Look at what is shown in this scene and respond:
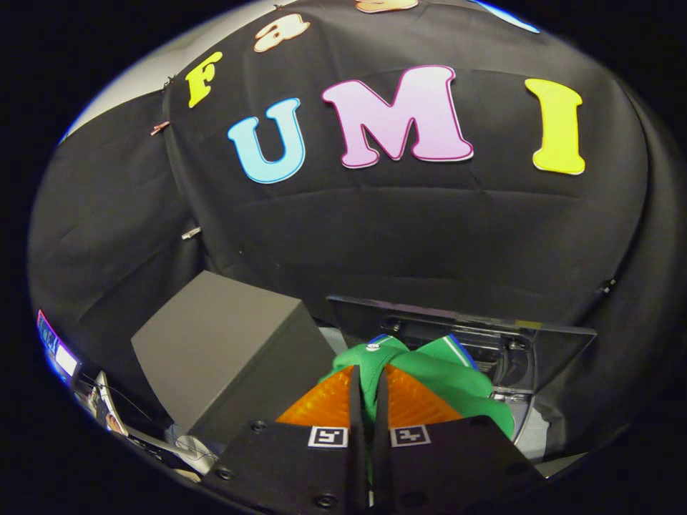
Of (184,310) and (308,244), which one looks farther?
(308,244)

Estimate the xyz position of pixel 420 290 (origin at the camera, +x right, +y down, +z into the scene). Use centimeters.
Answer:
(31.0, 15.2, 89.3)

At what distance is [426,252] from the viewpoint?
770mm

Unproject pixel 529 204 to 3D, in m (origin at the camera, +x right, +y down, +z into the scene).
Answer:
(0.551, -0.192, 0.508)

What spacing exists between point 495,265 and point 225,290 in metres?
0.823

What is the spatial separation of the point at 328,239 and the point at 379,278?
273 millimetres

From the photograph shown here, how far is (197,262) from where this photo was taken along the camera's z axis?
1.048m

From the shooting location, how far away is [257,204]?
938 mm

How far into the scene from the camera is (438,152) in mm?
542

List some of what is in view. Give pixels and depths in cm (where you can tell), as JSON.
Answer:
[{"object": "green garment", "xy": [451, 379]}, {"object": "grey box", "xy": [222, 350], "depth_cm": 28.4}, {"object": "washing machine", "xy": [515, 350]}]

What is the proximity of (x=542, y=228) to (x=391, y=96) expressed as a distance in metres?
0.658

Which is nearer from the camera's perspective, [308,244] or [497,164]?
[497,164]

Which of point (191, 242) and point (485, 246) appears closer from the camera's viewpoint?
point (485, 246)

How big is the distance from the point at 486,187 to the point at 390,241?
395 mm

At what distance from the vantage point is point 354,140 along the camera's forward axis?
60.9 cm

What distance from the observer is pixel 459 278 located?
779 millimetres

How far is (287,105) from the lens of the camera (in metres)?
0.588

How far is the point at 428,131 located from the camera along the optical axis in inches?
20.16
